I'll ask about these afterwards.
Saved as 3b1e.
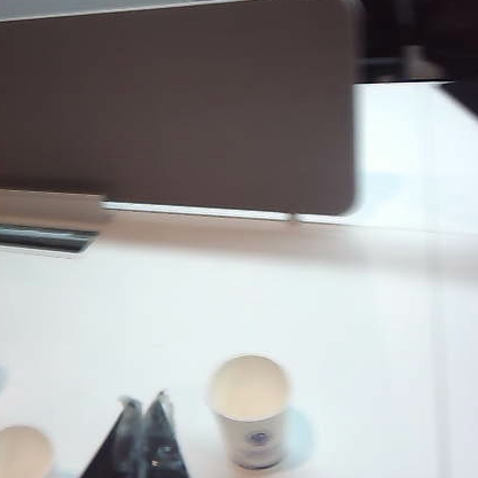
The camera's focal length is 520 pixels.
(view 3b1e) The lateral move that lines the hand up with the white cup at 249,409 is 2.1 in to the right.
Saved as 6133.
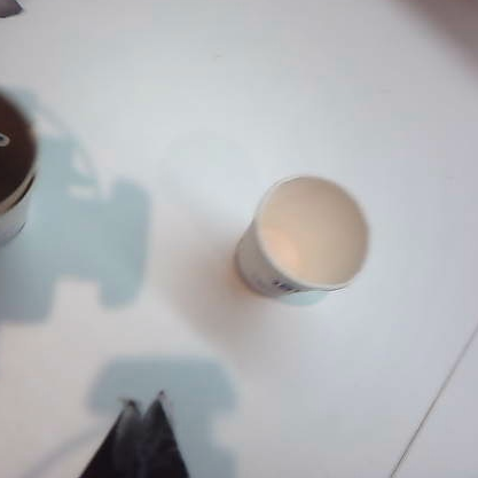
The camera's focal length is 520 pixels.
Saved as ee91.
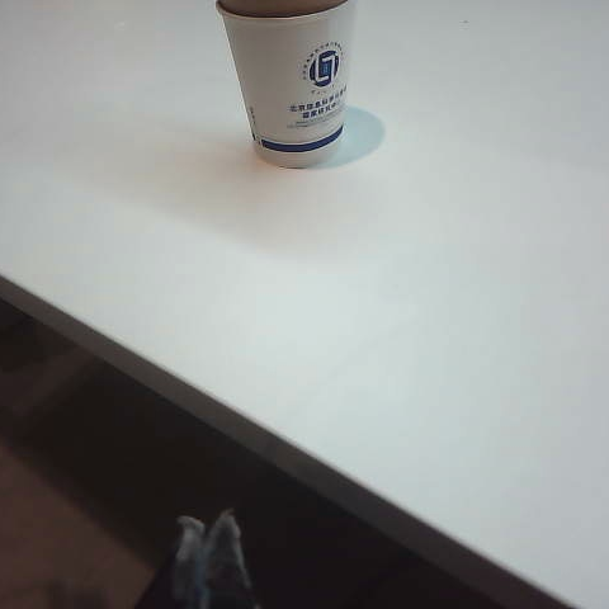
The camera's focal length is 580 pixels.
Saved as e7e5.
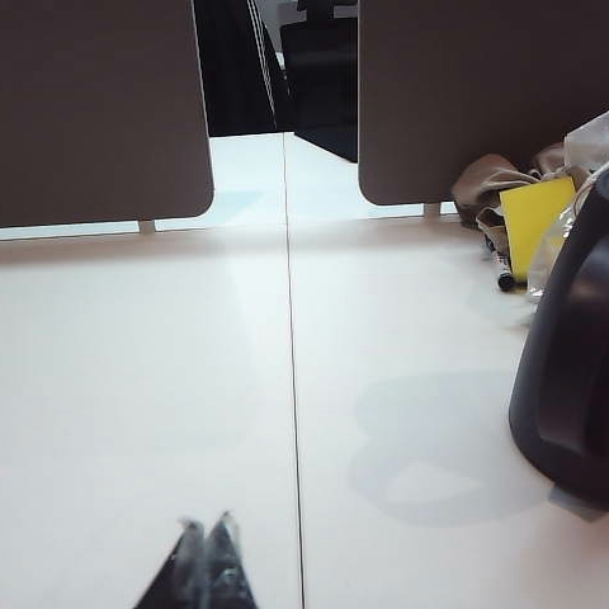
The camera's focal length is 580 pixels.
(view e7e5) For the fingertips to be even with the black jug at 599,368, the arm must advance 6.4 in.
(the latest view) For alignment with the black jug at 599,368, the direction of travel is right.
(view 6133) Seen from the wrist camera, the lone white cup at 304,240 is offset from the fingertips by 3.3 in to the right.
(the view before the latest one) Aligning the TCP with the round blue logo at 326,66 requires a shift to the right.
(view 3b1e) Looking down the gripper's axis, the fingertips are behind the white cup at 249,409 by 10.2 in.
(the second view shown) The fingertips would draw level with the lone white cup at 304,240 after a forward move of 9.9 in.
